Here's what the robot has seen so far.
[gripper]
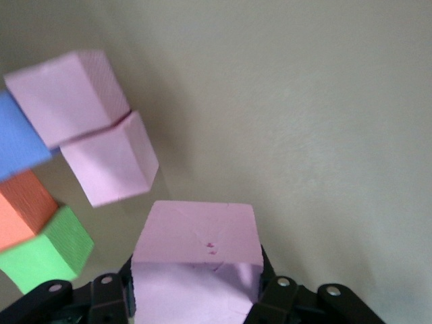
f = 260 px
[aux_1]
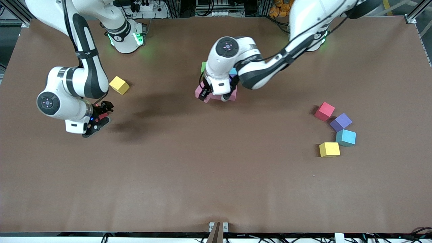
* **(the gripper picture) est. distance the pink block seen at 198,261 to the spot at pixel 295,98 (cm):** 21.1
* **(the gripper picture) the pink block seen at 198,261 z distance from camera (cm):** 11.8
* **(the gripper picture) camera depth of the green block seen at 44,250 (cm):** 26.3
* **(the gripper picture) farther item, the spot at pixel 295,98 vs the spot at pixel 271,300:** spot at pixel 295,98
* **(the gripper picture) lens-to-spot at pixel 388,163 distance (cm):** 30.8
